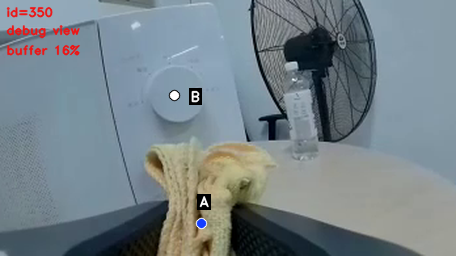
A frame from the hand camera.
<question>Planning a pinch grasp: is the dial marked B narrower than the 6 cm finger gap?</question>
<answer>yep</answer>
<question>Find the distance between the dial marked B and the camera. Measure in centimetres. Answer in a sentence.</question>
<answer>The depth of the dial marked B is 12.8 cm.</answer>
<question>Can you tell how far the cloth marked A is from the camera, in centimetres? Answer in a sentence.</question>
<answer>From the look of it, the cloth marked A is 8.2 cm from the camera.</answer>
